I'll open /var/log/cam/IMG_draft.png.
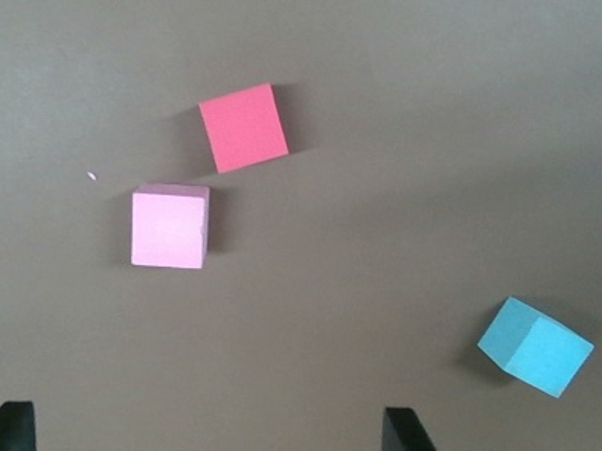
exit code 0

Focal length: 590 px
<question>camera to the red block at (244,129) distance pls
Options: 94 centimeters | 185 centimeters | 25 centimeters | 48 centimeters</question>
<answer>48 centimeters</answer>
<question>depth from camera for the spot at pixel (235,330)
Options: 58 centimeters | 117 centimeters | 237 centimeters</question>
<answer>58 centimeters</answer>
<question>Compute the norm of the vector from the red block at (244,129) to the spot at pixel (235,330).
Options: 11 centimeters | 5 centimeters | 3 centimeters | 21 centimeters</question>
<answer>21 centimeters</answer>
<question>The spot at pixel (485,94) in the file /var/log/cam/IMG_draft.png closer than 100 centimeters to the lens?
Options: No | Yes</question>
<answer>Yes</answer>
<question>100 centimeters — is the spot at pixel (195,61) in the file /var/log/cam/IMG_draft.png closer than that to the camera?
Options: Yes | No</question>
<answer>Yes</answer>
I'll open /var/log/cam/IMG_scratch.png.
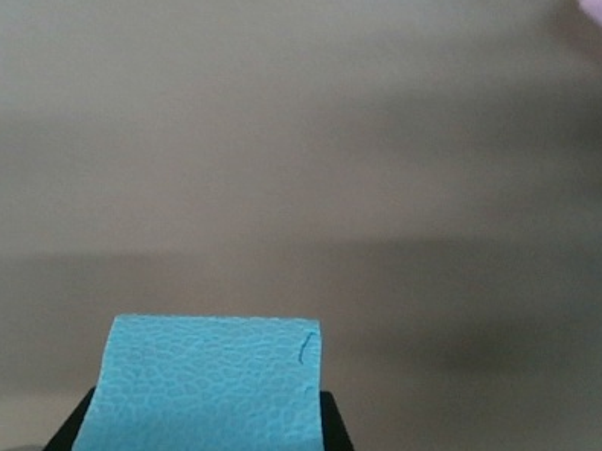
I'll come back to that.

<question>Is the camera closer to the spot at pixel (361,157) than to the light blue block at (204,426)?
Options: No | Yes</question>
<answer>No</answer>
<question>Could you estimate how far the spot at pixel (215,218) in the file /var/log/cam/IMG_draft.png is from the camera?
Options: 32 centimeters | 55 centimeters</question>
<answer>55 centimeters</answer>
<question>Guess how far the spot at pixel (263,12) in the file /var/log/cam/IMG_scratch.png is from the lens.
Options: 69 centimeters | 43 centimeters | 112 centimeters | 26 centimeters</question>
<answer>26 centimeters</answer>
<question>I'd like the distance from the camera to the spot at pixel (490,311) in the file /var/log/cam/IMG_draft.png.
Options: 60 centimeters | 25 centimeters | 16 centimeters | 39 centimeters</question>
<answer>60 centimeters</answer>
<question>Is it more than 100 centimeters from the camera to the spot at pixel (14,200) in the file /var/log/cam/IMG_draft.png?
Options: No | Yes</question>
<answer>No</answer>
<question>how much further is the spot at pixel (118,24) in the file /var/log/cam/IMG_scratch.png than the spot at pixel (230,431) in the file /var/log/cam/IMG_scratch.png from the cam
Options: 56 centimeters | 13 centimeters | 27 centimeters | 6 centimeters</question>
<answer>13 centimeters</answer>
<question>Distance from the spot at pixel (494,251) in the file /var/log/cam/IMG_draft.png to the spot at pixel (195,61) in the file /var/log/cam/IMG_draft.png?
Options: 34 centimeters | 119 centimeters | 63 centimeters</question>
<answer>34 centimeters</answer>
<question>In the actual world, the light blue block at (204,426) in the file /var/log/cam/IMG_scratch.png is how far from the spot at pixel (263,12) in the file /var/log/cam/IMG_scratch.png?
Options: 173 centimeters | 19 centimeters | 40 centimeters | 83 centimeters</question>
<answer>19 centimeters</answer>
